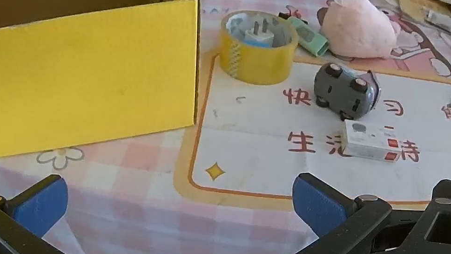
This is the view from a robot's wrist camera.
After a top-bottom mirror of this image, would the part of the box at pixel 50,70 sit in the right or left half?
Left.
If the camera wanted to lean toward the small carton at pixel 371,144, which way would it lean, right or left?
Right.
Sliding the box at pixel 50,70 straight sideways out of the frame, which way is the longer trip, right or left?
Right.
